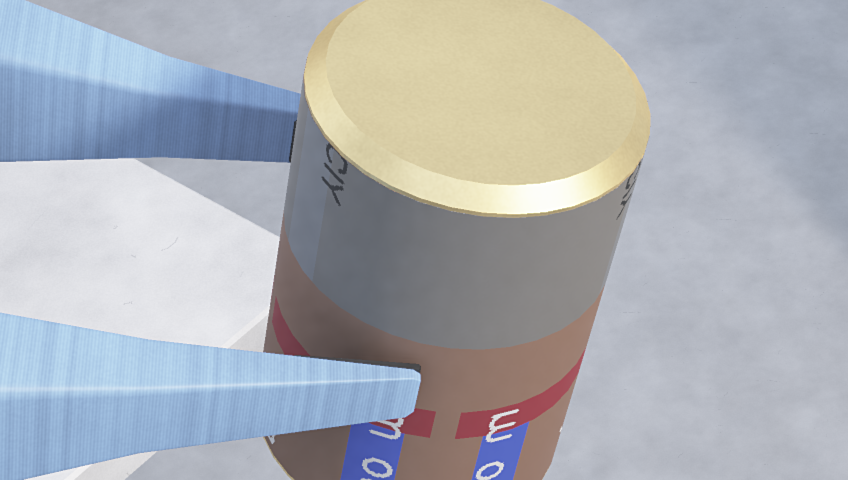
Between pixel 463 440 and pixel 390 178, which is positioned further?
pixel 463 440

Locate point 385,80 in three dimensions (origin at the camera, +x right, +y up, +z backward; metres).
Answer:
(-0.008, 0.033, -0.430)

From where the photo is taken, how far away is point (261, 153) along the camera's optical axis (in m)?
0.499

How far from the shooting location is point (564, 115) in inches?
16.96

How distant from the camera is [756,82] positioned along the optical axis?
7.762ft

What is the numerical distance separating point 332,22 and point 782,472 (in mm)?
1566

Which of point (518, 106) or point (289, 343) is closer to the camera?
point (518, 106)

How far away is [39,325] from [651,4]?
212.6cm

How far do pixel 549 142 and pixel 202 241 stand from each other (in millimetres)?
618

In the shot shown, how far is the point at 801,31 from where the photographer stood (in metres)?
2.423

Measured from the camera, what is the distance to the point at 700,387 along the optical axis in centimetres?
203.9

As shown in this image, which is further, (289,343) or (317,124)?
(289,343)

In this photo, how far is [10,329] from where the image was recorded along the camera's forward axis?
418 mm

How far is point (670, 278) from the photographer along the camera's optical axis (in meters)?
2.154

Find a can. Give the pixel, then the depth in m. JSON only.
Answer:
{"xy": [453, 227], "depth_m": 0.414}

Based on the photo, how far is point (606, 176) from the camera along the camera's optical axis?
16.62 inches

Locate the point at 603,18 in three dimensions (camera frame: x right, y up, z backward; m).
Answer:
(0.215, 0.265, -2.488)

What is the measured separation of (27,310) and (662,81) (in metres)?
1.475
